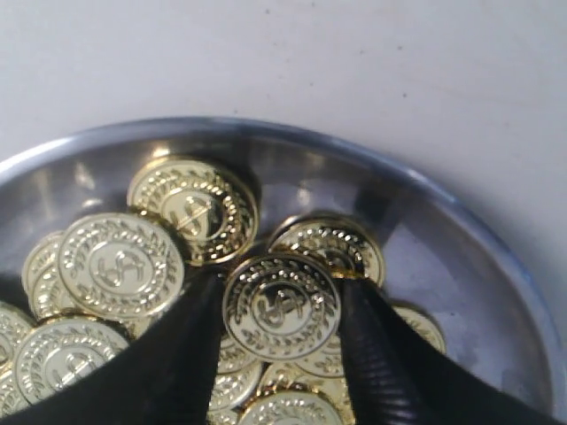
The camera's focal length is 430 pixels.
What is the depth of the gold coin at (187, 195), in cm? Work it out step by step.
True span ≈ 3.4 cm
Endpoints: (153, 162), (244, 250)
Apparent span = √((244 - 153)² + (250 - 162)²) = 127 px
Distance = focal length · true span / apparent span = 430 · 3.4 / 127 = 11.5 cm
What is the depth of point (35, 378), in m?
0.129
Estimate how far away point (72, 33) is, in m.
0.105
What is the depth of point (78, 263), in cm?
12.0
